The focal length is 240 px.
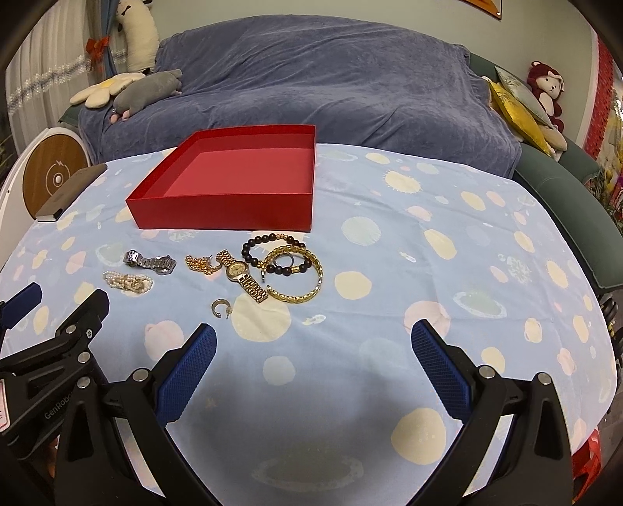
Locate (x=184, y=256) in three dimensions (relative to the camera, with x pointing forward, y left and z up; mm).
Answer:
(238, 140, -4)

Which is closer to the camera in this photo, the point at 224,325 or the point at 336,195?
the point at 224,325

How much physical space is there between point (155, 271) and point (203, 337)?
0.178 meters

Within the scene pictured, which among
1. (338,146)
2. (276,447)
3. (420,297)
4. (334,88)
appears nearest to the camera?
(276,447)

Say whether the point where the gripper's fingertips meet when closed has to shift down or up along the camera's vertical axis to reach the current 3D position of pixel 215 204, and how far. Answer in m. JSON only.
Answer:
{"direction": "up", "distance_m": 0.088}

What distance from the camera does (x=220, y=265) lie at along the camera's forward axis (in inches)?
9.03

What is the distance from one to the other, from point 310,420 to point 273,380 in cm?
4.1

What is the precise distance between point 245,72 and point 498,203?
4.160ft

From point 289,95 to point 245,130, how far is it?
55.9 centimetres

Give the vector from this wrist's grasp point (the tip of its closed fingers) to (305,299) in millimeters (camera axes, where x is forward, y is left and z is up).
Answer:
(79, 7, -5)

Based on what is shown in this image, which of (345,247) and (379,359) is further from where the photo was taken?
(345,247)

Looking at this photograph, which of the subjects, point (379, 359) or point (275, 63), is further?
point (275, 63)

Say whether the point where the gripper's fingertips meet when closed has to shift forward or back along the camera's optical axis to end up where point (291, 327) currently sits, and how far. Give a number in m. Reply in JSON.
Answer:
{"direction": "forward", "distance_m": 0.060}

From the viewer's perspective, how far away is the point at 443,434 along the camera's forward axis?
0.400 ft

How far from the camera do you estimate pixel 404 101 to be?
84.4 centimetres

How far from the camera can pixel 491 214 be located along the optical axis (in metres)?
0.324

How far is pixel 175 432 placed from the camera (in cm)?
11.8

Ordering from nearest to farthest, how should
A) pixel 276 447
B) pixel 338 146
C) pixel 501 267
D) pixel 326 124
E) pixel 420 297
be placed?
pixel 276 447 → pixel 420 297 → pixel 501 267 → pixel 338 146 → pixel 326 124

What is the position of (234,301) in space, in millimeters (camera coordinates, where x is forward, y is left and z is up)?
(204, 69, -44)

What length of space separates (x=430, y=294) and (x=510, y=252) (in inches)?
7.31

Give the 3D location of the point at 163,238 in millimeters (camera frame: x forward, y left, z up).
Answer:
(256, 183, 18)

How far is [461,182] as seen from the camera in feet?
1.262

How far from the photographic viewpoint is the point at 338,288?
0.720 ft

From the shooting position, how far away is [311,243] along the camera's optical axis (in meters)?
0.259

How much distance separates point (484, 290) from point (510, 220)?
0.714 ft

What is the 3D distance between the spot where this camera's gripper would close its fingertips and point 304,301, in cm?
7.9

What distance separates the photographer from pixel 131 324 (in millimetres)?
175
